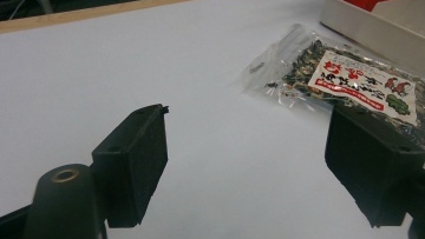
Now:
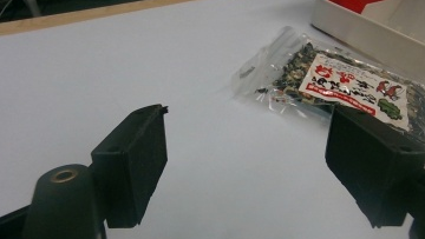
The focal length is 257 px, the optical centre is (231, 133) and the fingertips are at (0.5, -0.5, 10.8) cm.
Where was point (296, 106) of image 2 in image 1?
[305, 100]
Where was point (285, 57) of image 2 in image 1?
[294, 53]
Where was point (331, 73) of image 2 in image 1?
[339, 69]
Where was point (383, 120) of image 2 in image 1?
[391, 115]
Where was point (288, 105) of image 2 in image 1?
[297, 99]
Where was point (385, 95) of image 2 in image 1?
[393, 92]
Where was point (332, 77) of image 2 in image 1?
[341, 73]
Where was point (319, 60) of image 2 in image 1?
[328, 57]
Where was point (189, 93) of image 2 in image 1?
[198, 88]
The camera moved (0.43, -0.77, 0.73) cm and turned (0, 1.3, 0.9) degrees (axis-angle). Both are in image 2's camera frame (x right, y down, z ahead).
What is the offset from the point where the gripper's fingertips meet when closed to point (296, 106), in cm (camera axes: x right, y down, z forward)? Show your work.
Match in image 1: (305, 100)
Lens distortion: small
Corrected for the turn = (305, 100) rotated by (0, -1.3, -0.9) degrees = (298, 99)
Parallax in y = 99 - 106 = -7 px, too small to triangulate
Depth ≈ 27.0 cm
Right of the camera = (x - centre x) * depth / focal length = (296 - 231) * 27.0 / 257 = 6.8 cm
Down from the camera = (y - centre y) * depth / focal length = (106 - 133) * 27.0 / 257 = -2.8 cm
Offset = (right, down, depth) - fingertips = (6.8, -2.8, 27.0) - (0.5, -0.5, 10.8) = (6.3, -2.3, 16.2) cm
Between the fingers? no
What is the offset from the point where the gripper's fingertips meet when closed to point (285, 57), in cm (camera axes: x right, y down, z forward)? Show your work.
Match in image 1: (294, 53)
Lens distortion: small
Corrected for the turn = (294, 53) rotated by (0, -1.3, -0.9) degrees = (287, 52)
Parallax in y = 52 - 57 = -5 px, too small to triangulate
Depth ≈ 33.2 cm
Right of the camera = (x - centre x) * depth / focal length = (285 - 231) * 33.2 / 257 = 7.0 cm
Down from the camera = (y - centre y) * depth / focal length = (57 - 133) * 33.2 / 257 = -9.8 cm
Offset = (right, down, depth) - fingertips = (7.0, -9.8, 33.2) - (0.5, -0.5, 10.8) = (6.5, -9.3, 22.4) cm
Between the fingers? no
